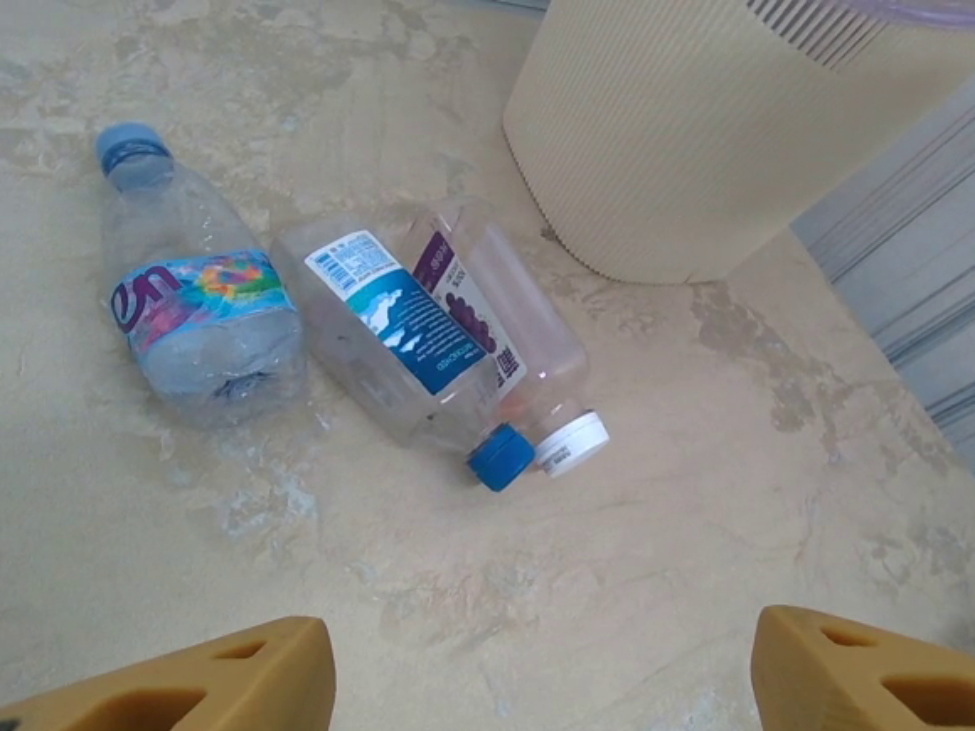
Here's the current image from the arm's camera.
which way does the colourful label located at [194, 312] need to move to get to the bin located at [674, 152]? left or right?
right

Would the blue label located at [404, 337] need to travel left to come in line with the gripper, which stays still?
no

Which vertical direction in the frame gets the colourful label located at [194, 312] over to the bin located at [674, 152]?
up

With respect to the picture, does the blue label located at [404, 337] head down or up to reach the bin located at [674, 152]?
up

